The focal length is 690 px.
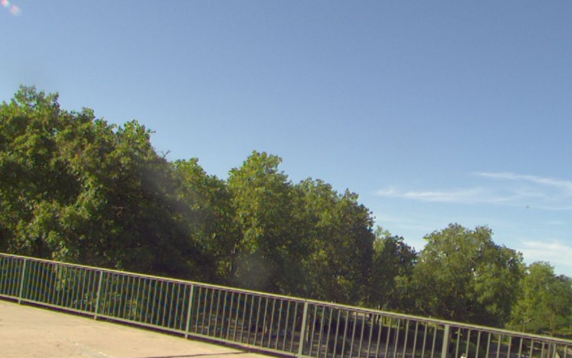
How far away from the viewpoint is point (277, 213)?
2149 inches

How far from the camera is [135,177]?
61.0 feet

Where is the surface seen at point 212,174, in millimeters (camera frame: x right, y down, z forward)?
(-5839, -240, 56972)

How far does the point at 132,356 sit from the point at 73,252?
30.9ft

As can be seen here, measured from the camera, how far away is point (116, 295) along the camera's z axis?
17474 mm

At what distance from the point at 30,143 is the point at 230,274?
37.7 metres

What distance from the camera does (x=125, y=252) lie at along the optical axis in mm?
18653

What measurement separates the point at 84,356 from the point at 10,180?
506 inches

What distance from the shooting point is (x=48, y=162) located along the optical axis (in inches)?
808

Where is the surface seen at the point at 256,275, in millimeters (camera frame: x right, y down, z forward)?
(-2129, 6894, 51300)

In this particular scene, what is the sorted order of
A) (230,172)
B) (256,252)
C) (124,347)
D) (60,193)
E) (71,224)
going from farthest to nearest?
(230,172) > (256,252) > (60,193) > (71,224) > (124,347)

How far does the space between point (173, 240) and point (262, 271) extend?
34.0 meters

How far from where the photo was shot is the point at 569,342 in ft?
26.5

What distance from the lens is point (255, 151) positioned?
5601 cm

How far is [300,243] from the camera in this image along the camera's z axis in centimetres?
5516

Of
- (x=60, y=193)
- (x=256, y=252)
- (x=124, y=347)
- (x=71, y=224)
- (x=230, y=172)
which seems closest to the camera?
(x=124, y=347)

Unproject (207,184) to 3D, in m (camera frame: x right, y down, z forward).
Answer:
(-6.12, 0.54, 55.43)

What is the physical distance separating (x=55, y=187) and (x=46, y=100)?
907 inches

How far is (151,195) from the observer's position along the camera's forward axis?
21837mm

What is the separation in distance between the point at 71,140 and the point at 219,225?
3571 cm

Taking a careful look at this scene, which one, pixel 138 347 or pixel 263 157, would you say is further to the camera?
pixel 263 157

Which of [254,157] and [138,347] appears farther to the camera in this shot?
[254,157]

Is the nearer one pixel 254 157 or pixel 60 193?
pixel 60 193
